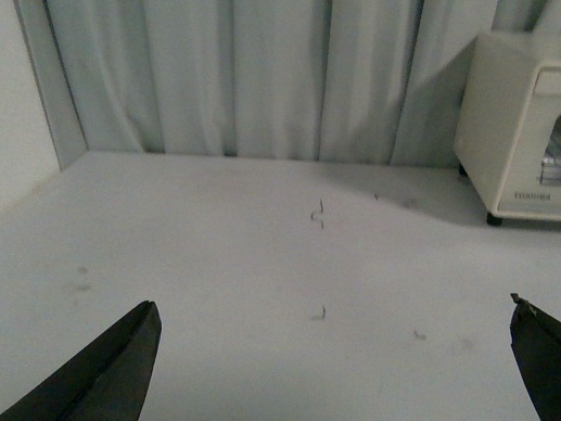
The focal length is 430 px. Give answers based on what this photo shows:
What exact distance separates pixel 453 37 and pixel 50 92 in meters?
0.57

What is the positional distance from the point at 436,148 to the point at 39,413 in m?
0.68

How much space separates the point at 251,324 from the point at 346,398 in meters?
0.12

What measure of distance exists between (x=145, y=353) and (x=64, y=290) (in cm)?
42.6

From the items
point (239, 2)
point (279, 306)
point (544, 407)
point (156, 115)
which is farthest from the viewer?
point (156, 115)

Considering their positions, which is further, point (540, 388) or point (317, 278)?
point (317, 278)

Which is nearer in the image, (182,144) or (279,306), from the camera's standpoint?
(279,306)

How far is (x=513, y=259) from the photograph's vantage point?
50.9 centimetres

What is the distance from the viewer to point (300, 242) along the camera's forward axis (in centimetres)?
54.3

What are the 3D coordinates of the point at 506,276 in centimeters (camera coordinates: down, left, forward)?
(7.5, -25.6, 48.4)

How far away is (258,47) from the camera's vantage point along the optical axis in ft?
1.99

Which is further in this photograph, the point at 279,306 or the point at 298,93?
the point at 298,93

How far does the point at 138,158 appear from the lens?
2.377 ft

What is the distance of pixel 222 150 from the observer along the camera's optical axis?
0.71 meters

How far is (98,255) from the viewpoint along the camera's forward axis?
515 mm

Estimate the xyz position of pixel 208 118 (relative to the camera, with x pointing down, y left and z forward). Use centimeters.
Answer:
(-14.1, 11.0, 67.1)

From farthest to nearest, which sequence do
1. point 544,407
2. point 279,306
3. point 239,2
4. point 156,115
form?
point 156,115 > point 239,2 > point 279,306 > point 544,407

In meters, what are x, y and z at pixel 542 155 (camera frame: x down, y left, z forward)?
(-0.062, -0.294, 0.479)

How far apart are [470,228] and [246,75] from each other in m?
0.38

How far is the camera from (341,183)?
2.183ft

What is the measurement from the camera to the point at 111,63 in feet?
2.09

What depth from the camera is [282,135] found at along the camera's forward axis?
0.69 m

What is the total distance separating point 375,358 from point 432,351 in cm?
5.4
